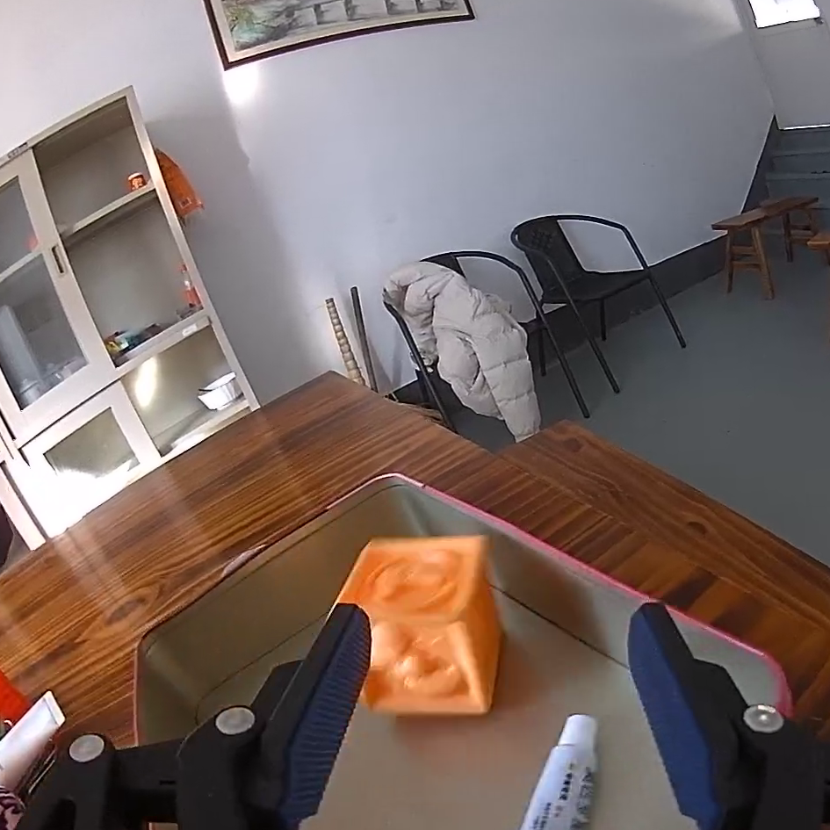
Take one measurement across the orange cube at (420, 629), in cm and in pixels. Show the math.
True size ≈ 7.6 cm
Edge pixels: (417, 538), (424, 713)
Apparent size = √((424 - 417)² + (713 - 538)²) = 175 px
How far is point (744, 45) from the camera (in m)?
2.893
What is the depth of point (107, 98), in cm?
102.9
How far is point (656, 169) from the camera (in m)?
2.745
